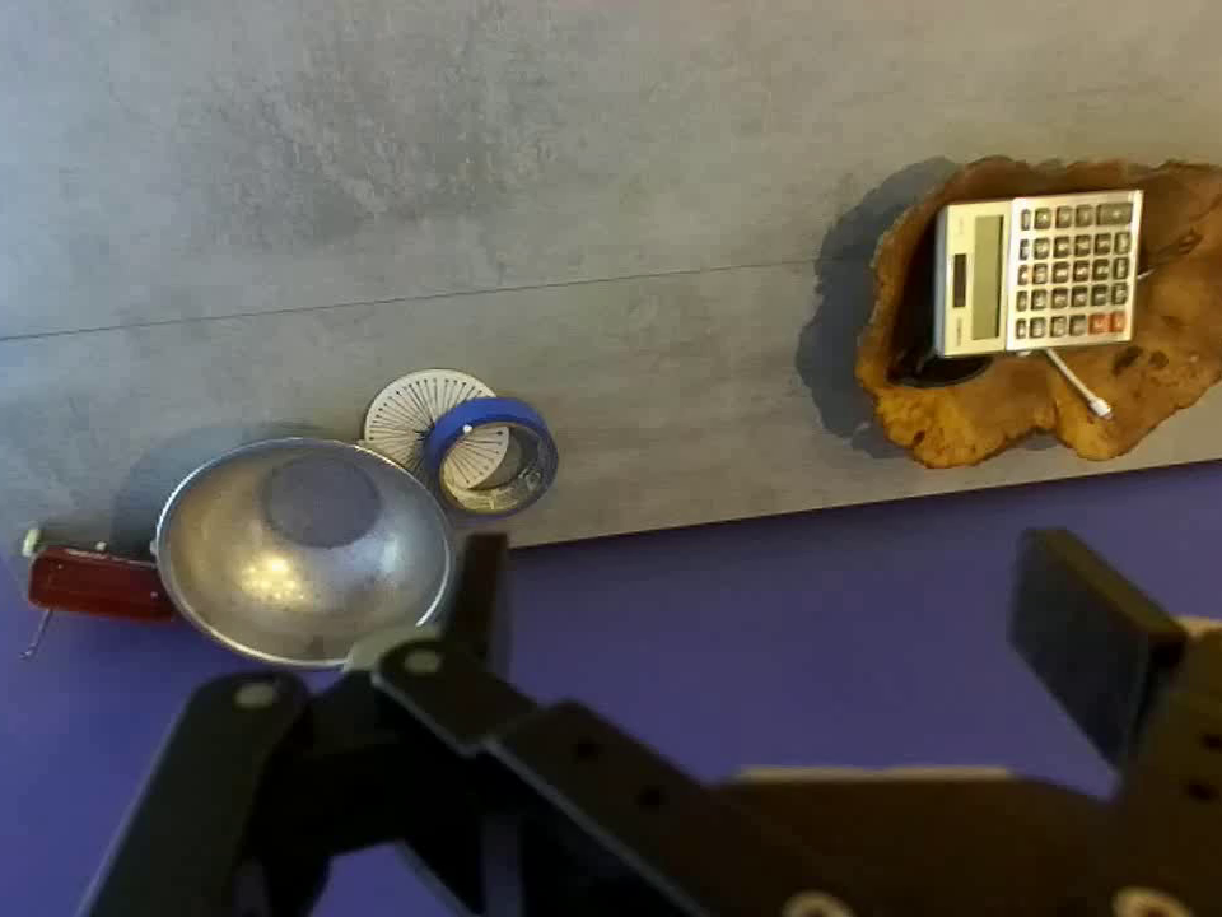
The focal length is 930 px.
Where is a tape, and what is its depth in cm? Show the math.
Pixel: (523, 479)
Edge pixels: (437, 485), (546, 427)
Apparent size = sqrt((546 - 437)^2 + (485 - 427)^2) = 123 px
Actual size ≈ 9.6 cm
Depth = focal length * actual size / apparent size = 930 * 9.6 / 123 = 72.6 cm
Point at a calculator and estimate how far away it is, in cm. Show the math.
Pixel: (1032, 252)
Edge pixels: (1032, 198), (1043, 347)
Apparent size = sqrt((1043 - 1032)^2 + (347 - 198)^2) = 149 px
Actual size ≈ 10.1 cm
Depth = focal length * actual size / apparent size = 930 * 10.1 / 149 = 63.0 cm
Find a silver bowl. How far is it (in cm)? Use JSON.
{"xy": [303, 549], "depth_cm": 71.1}
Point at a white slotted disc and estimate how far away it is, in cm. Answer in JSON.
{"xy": [428, 392], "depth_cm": 66.9}
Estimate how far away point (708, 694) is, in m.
0.643
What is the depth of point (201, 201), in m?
0.576
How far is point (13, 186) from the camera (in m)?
0.555
